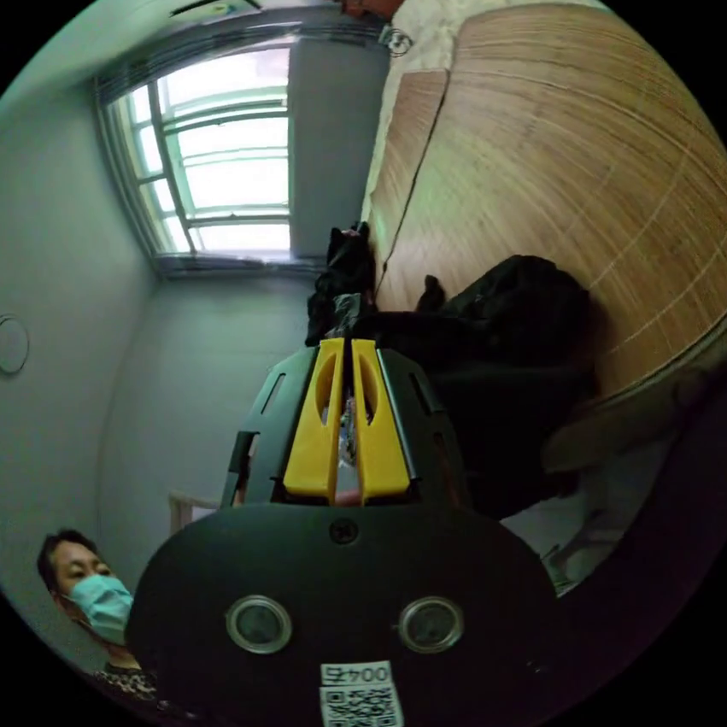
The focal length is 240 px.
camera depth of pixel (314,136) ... 1732 millimeters
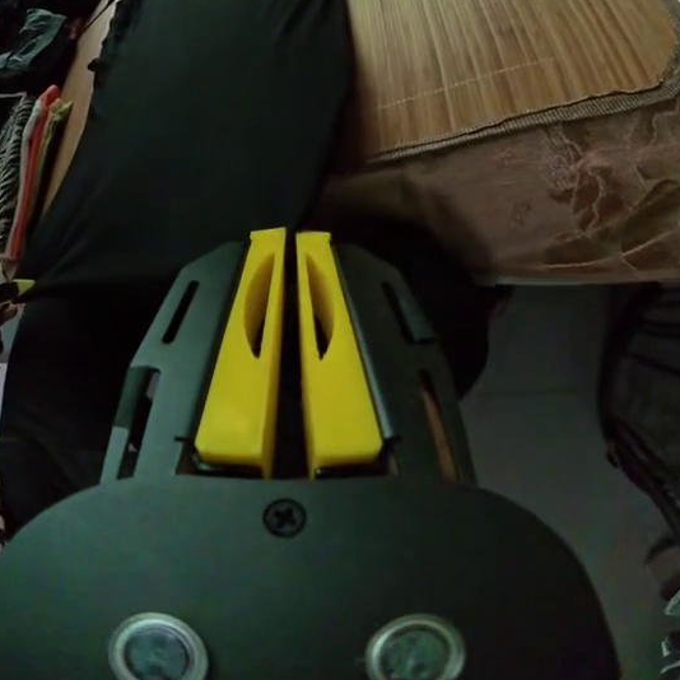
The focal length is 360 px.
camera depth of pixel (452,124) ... 244 millimeters
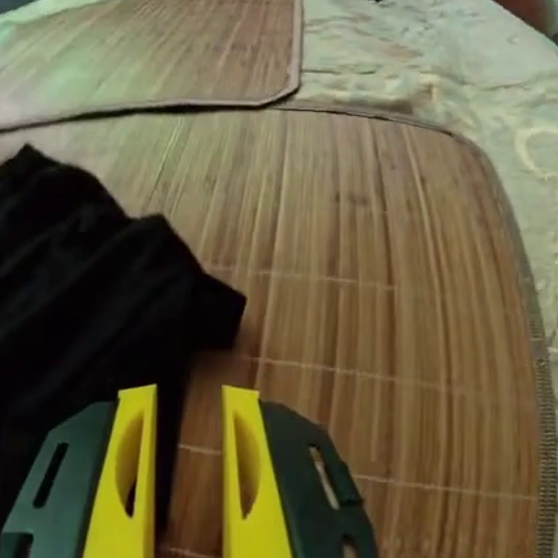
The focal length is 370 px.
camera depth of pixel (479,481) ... 218 millimeters
